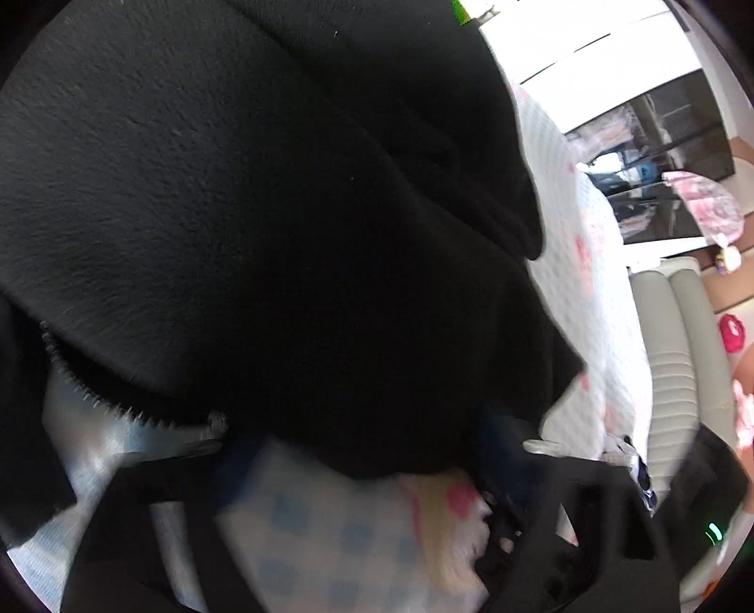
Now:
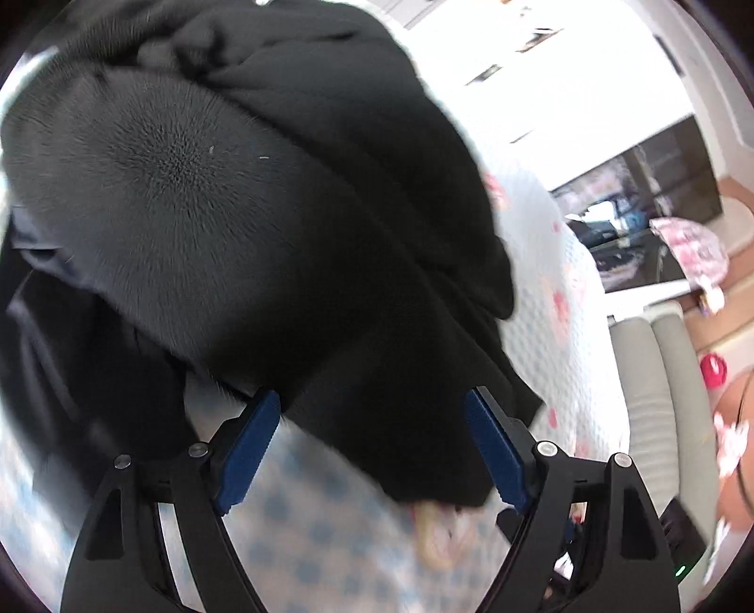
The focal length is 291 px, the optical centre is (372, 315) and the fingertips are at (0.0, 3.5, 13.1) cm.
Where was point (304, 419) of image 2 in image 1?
[285, 425]
